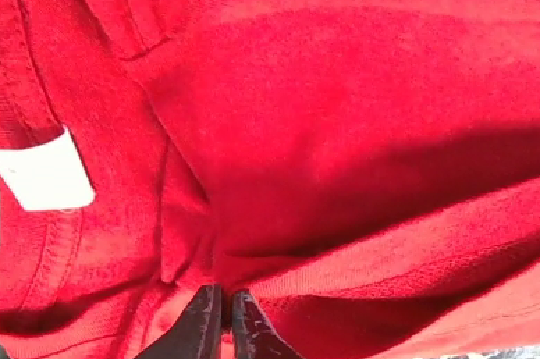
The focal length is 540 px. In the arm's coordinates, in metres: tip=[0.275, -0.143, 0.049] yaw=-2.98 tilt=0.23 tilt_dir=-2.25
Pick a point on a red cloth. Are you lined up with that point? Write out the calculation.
Red cloth: at (386, 112)
Spot straight below the gripper: (221, 272)
Error right in the picture ≈ 0.049 m
Error up in the picture ≈ 0.040 m
Picture right, in the arm's axes = (cos(yaw), sin(yaw)) = (cos(-2.98), sin(-2.98)) = (-0.987, -0.161)
Picture up, in the arm's axes = (-sin(yaw), cos(yaw)) = (0.161, -0.987)
Move = error right × picture right + error up × picture up = 0.049 × (-0.987, -0.161) + 0.040 × (0.161, -0.987) = (-0.042, -0.047) m
Target = tip + move = (0.275, -0.143) + (-0.042, -0.047) = (0.233, -0.190) m
Length of the move = √((-0.042)² + (-0.047)²) = 0.063 m
Lined up (within 0.02 m)? 0.063 ≥ 0.02, so no
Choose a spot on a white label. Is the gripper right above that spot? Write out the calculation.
White label: at (45, 176)
Spot straight below the gripper: (221, 272)
Error right in the picture ≈ -0.045 m
Error up in the picture ≈ 0.027 m
Picture right, in the arm's axes = (cos(yaw), sin(yaw)) = (cos(-2.98), sin(-2.98)) = (-0.987, -0.161)
Picture up, in the arm's axes = (-sin(yaw), cos(yaw)) = (0.161, -0.987)
Move = error right × picture right + error up × picture up = -0.045 × (-0.987, -0.161) + 0.027 × (0.161, -0.987) = (0.049, -0.019) m
Target = tip + move = (0.275, -0.143) + (0.049, -0.019) = (0.324, -0.162) m
Length of the move = √(0.049² + (-0.019)²) = 0.053 m
Lined up (within 0.02 m)? 0.053 ≥ 0.02, so no
